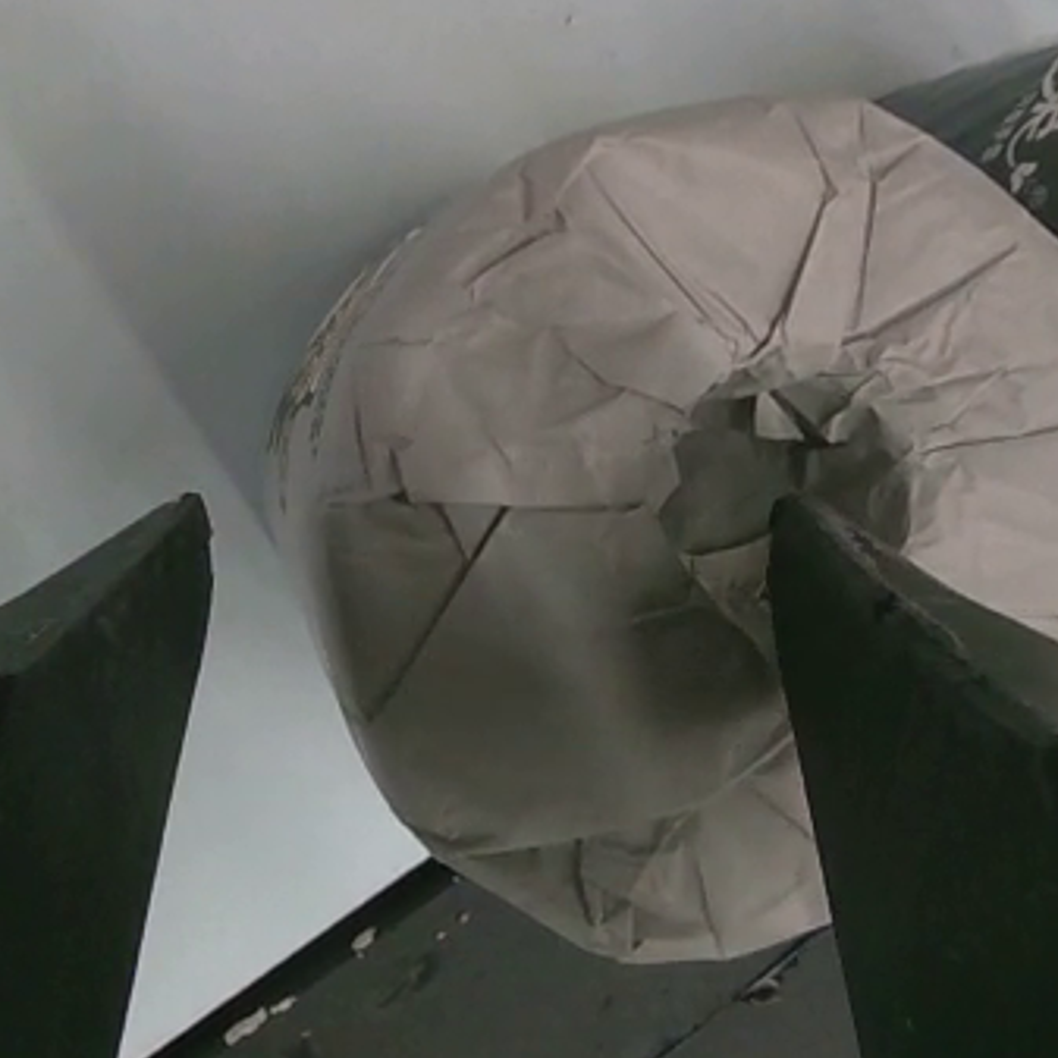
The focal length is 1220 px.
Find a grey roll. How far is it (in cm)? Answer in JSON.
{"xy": [554, 563], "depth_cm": 13.2}
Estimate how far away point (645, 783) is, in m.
0.135
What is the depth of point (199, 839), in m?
0.233
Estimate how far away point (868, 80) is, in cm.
27.2
